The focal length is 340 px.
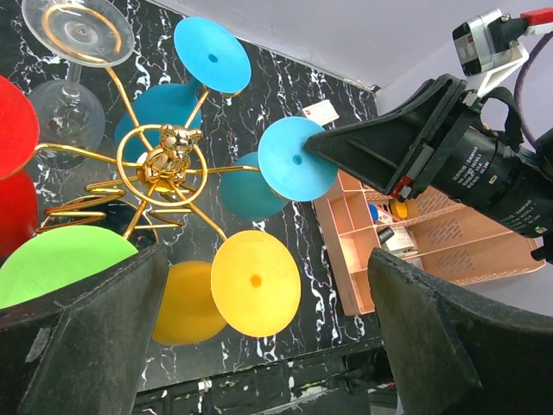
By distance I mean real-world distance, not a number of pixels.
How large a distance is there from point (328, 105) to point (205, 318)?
2.275ft

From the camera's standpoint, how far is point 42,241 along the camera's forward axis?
17.3 centimetres

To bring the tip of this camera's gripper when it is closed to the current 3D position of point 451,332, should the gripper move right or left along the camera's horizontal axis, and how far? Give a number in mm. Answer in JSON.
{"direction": "right", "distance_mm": 44}

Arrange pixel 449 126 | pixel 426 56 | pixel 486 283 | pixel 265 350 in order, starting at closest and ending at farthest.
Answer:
pixel 449 126 < pixel 265 350 < pixel 486 283 < pixel 426 56

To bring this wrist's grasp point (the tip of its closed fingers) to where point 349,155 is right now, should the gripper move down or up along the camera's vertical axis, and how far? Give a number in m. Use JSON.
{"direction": "up", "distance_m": 0.065}

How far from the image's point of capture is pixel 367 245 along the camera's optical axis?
0.71 metres

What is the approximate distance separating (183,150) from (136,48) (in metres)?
0.51

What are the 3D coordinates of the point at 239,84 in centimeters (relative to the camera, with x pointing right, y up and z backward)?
(-2.7, 11.2, -30.2)

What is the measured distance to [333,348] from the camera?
0.65 m

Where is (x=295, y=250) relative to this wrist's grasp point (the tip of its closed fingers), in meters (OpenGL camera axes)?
(0.053, -0.061, -0.524)

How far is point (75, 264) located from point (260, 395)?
1.491ft

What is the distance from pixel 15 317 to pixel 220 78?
0.847 feet

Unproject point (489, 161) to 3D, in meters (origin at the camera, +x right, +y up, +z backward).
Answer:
(0.167, 0.037, -0.255)

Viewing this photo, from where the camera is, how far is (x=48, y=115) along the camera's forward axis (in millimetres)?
288

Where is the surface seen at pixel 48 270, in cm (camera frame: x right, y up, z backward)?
(-11.3, -3.1, -17.1)

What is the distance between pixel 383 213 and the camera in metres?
0.85

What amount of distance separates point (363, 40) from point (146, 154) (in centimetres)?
84.2

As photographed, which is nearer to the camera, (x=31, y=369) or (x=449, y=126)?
(x=31, y=369)

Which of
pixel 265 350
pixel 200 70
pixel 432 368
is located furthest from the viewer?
pixel 265 350

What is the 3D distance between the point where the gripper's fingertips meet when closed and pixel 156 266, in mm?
46

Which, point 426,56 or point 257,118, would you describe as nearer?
point 257,118

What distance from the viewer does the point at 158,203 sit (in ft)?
0.76

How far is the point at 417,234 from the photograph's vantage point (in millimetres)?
872

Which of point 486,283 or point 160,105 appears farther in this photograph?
point 486,283

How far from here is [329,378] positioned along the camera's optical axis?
621 millimetres

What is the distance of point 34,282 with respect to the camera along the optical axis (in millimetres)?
166

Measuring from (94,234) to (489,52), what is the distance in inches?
11.75
